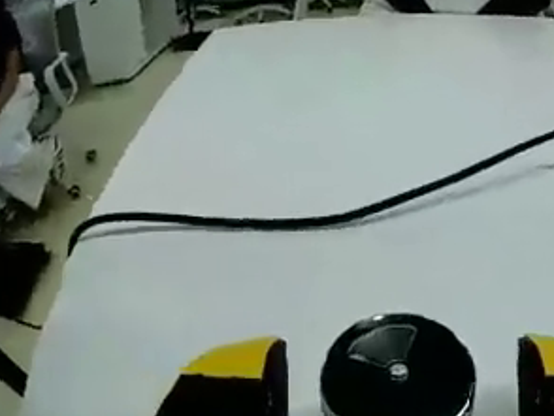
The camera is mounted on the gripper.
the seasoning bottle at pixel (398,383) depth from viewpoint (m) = 0.09
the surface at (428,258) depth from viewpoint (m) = 0.24
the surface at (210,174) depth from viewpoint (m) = 0.35
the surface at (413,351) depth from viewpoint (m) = 0.10
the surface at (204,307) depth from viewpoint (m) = 0.24
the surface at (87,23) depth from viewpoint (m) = 2.54
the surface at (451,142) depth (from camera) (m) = 0.33
